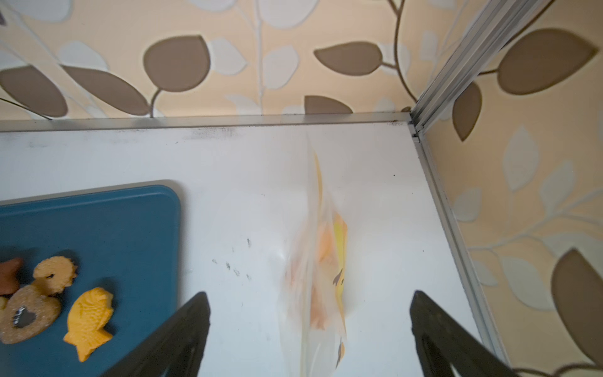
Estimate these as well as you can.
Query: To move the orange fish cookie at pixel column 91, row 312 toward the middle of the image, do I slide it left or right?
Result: Right.
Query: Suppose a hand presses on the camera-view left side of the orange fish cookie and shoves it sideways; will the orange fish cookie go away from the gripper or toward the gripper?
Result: Toward the gripper.
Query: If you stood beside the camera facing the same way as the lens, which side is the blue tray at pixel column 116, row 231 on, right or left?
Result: Left.
